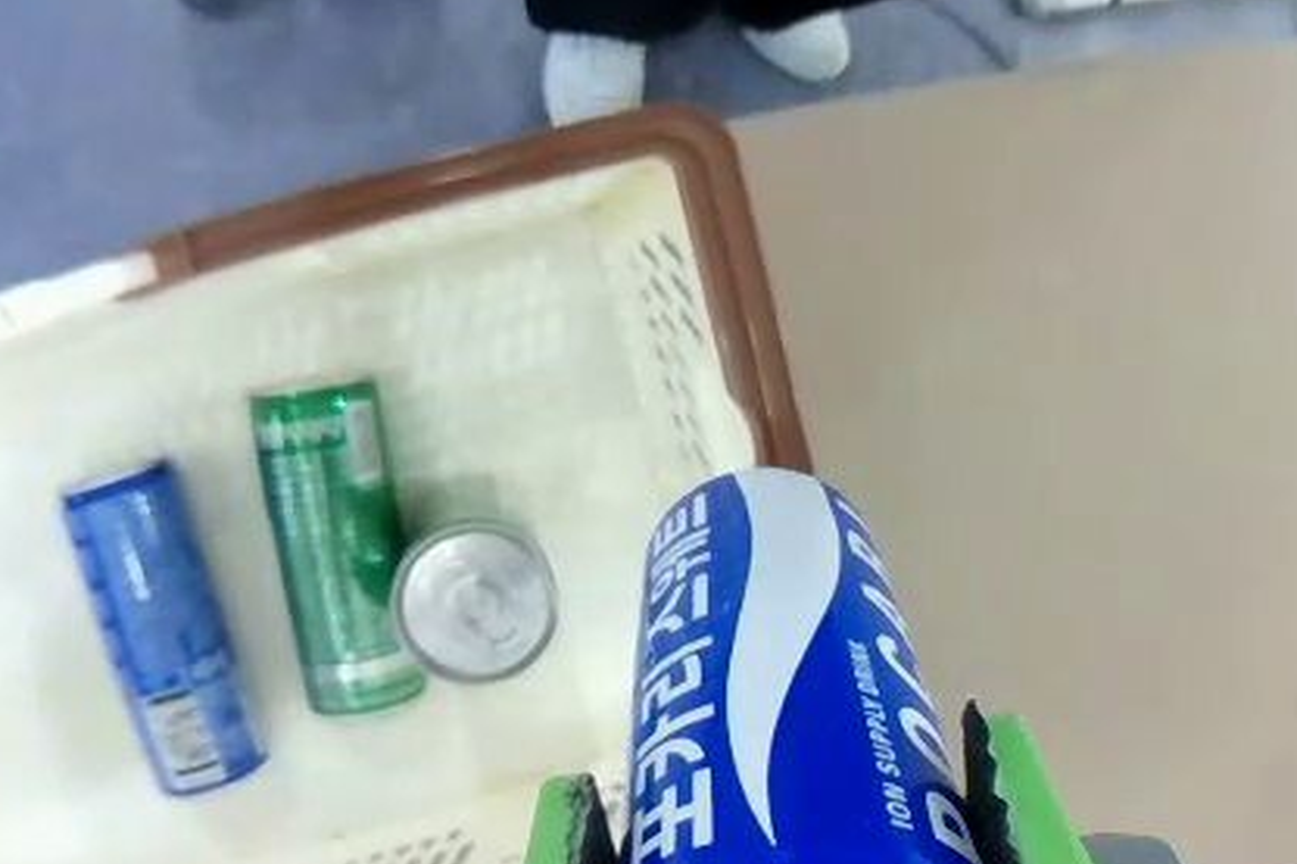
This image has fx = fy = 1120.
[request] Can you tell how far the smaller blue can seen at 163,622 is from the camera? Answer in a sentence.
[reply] That's 39.5 centimeters.
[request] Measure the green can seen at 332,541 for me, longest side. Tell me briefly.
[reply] About 12.6 centimeters, I think.
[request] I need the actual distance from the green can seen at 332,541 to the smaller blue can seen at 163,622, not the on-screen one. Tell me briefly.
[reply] Around 7.6 centimeters.
